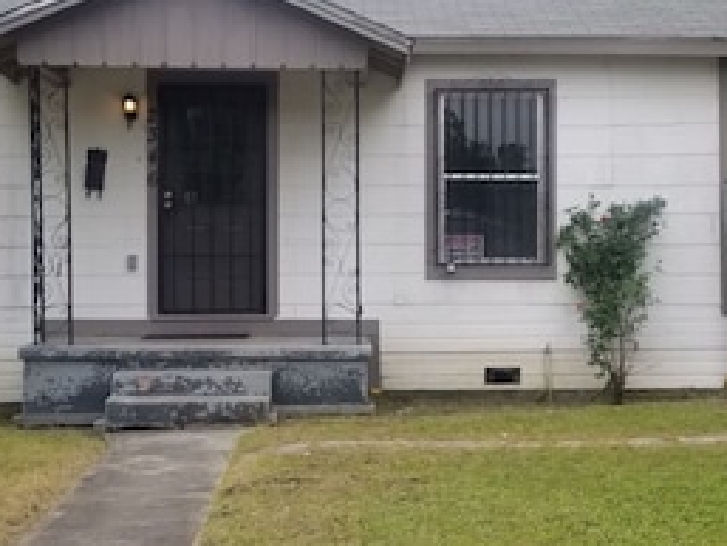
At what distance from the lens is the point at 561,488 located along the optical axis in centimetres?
589

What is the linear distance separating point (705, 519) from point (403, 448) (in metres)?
2.31

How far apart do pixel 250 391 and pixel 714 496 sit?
3.91 metres

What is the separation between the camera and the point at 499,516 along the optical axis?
5.28 meters

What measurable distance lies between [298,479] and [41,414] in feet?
11.0

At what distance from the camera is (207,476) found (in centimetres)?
663

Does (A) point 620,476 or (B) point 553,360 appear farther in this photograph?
(B) point 553,360

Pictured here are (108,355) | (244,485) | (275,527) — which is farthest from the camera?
(108,355)

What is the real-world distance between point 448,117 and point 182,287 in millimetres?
2539

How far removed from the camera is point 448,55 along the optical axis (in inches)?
379

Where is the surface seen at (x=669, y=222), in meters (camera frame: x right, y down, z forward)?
(2.44, -0.41, 9.84)

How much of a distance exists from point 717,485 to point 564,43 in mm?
4572

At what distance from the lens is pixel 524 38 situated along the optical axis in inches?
374

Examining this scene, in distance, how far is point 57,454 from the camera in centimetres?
747

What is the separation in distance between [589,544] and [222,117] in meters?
6.02

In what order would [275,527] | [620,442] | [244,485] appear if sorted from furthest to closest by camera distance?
[620,442], [244,485], [275,527]

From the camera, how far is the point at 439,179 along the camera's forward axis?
9.83m

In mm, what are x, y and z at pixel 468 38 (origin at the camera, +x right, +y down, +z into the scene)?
(813, -1826, 9516)

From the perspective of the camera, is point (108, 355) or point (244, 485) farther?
point (108, 355)

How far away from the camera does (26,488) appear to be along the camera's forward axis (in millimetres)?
6351

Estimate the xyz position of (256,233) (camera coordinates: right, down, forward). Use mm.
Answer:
(-871, -321, 9921)

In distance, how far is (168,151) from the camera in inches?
390
